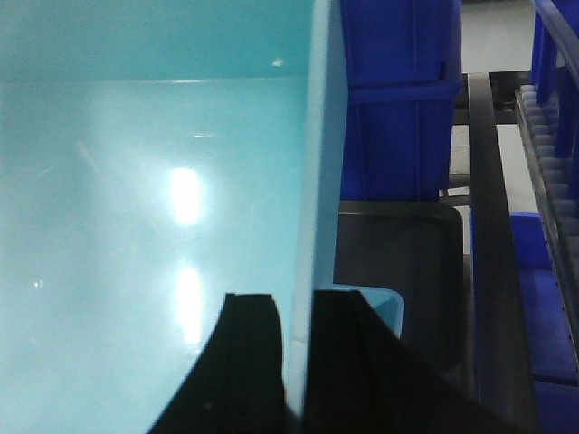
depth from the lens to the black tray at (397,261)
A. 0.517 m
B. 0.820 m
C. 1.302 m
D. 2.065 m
A
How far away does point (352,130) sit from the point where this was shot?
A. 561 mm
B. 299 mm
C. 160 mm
A
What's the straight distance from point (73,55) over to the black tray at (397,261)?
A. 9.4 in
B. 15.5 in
B
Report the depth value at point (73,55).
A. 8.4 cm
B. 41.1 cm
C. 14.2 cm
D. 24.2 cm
D
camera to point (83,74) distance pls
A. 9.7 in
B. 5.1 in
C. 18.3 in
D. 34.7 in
A
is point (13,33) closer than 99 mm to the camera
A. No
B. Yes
A
